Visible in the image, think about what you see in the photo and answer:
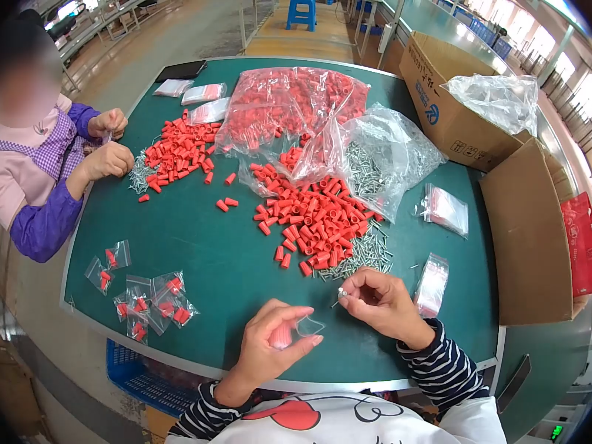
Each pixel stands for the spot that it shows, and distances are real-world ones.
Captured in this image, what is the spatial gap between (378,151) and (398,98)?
9.32 inches

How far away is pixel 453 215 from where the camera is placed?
36.3cm

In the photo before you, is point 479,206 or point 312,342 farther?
point 479,206

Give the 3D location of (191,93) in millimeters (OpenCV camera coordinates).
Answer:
(-265, -329, 466)

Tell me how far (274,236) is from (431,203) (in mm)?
295

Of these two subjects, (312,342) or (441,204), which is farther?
(441,204)

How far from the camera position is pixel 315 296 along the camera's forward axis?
0.330m

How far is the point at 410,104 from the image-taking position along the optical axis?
1.651 ft

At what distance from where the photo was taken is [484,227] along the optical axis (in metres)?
0.382

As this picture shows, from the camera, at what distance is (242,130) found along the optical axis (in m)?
0.410

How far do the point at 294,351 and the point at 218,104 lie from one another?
489mm

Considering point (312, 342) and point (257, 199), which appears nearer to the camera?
point (312, 342)

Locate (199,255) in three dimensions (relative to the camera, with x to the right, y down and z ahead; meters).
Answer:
(-0.159, 0.054, 0.349)

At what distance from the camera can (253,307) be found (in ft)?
1.054

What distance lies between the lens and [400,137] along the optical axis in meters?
0.358

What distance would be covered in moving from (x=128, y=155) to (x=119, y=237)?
0.168 metres

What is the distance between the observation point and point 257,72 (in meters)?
0.440

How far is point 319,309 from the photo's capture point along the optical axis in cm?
32.4

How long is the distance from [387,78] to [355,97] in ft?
0.827

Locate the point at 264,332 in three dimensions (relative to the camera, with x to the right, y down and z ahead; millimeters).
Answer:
(-37, 127, 239)

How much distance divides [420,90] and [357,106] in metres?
0.207
